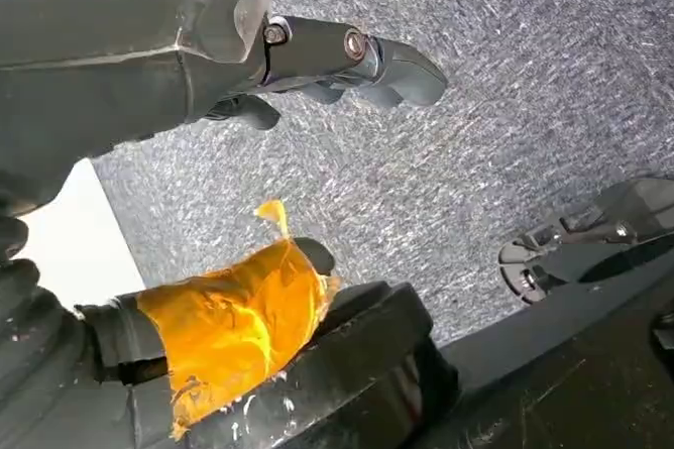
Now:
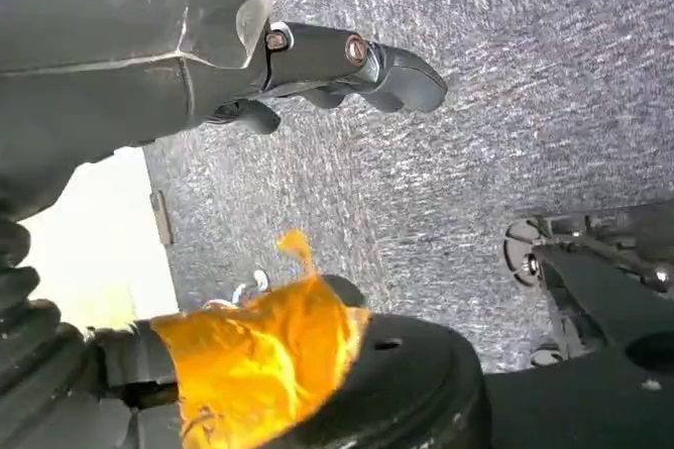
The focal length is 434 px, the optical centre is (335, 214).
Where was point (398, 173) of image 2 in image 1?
[384, 240]
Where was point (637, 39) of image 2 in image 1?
[537, 62]
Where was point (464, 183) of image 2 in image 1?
[446, 228]
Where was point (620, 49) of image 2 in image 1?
[528, 73]
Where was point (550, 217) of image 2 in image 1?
[530, 231]
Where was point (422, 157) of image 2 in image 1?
[401, 219]
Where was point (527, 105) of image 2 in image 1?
[473, 142]
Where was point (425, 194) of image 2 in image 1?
[415, 251]
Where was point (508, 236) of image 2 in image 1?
[501, 263]
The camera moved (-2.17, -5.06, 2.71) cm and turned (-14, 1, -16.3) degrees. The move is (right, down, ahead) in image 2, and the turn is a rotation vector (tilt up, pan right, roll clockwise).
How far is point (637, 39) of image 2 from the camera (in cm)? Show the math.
Same point in image 1: (537, 62)
Lens distortion: small
Without the rotation = (537, 62) rotated by (14, -1, 16.3) degrees = (603, 5)
Disparity in x = 603 - 637 = -34 px
Pixels from centre = 603 - 335 = 268 px
Depth = (focal length * move right - pixels from centre * move ahead) / disparity = (434 * (-2.17) - 268 * 2.71) / (-34) = (-941.78 - 726.28) / (-34) = -1668.06 / (-34) = 49.1 cm
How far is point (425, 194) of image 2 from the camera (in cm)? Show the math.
Same point in image 1: (415, 251)
Lens distortion: small
Without the rotation = (415, 251) rotated by (14, -1, 16.3) degrees = (409, 166)
Disparity in y = 166 - 194 = -28 px
Pixels from centre = 166 - 214 = -48 px
Depth = (focal length * move down - pixels from centre * move ahead) / disparity = (434 * (-5.06) - (-48) * 2.71) / (-28) = (-2196.04 - (-130.08)) / (-28) = -2065.96 / (-28) = 73.8 cm
